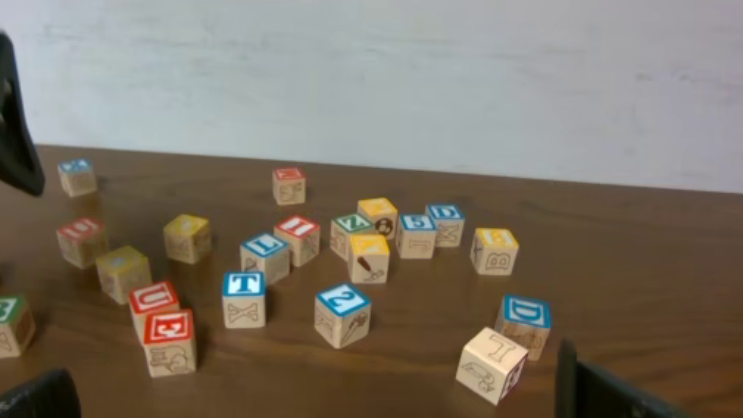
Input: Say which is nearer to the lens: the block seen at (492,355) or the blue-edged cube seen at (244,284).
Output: the block
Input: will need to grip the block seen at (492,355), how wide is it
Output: about 39 mm
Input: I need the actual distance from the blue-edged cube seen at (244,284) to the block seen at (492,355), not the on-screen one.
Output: about 174 mm
